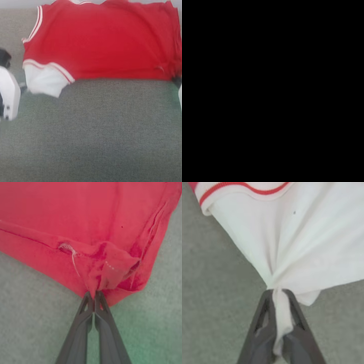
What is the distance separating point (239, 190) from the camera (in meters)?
0.141

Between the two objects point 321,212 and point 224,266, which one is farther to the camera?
point 224,266

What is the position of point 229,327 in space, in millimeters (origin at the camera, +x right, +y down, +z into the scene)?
(-32, 39, 166)

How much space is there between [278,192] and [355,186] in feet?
0.174

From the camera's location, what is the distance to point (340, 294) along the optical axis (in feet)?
0.559

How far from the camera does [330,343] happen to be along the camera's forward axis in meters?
0.168

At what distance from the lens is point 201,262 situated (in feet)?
0.559

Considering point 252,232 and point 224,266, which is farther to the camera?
point 224,266

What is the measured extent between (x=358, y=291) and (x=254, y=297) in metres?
0.079

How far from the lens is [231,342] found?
166 mm

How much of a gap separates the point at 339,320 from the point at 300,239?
76 mm

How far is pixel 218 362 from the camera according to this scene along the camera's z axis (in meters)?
0.165

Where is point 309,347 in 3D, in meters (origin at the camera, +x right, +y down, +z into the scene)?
(0.011, 0.023, 0.071)

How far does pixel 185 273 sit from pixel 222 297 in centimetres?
3.3

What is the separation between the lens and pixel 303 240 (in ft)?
0.425

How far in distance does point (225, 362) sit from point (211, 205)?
109 mm

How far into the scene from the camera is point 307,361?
0.221 feet

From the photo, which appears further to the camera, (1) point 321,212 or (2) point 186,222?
(2) point 186,222

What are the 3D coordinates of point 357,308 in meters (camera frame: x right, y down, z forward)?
(0.063, 0.027, 0.170)

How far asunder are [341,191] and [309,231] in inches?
1.49

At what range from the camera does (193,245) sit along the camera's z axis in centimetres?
17.2
